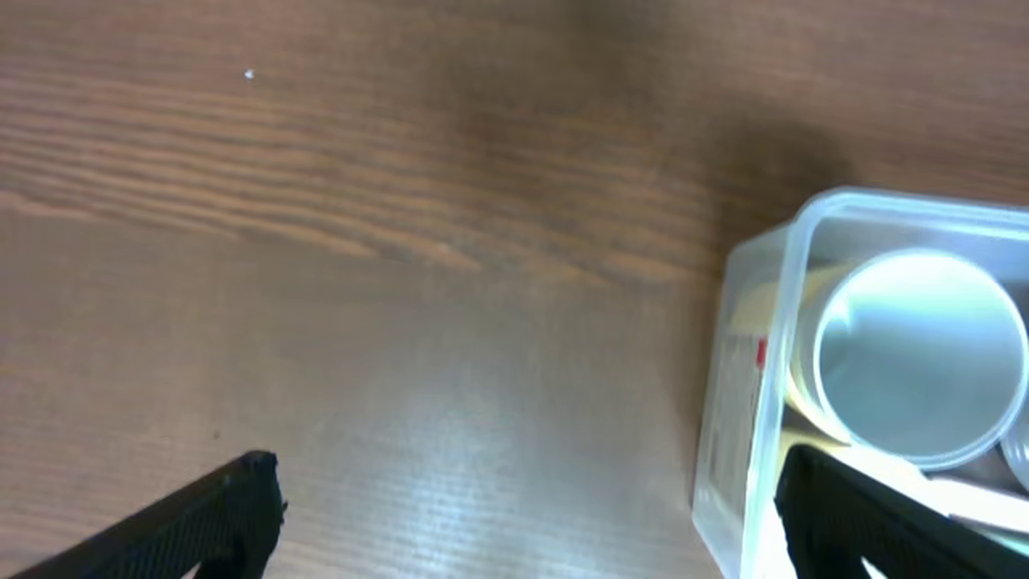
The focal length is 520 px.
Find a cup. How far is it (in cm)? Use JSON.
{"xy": [909, 343], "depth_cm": 22.6}
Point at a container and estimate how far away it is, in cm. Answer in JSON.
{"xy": [856, 224], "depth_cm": 20.9}
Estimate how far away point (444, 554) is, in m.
0.295
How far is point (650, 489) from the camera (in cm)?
29.6
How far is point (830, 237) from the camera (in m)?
0.218
